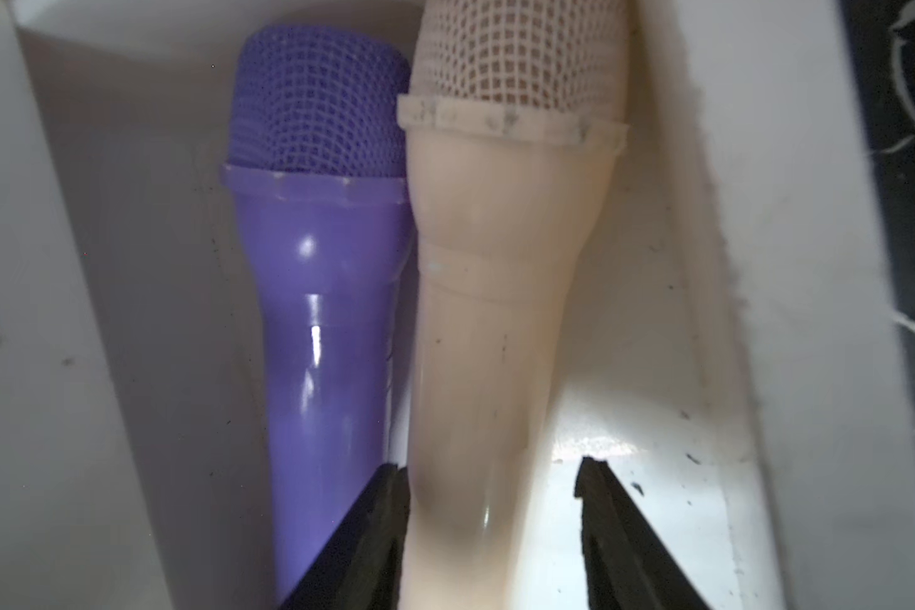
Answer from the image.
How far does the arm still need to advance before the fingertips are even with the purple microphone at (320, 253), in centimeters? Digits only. 2.3
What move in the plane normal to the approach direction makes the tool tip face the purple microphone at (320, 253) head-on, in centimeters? 4.1 left, 4.3 up
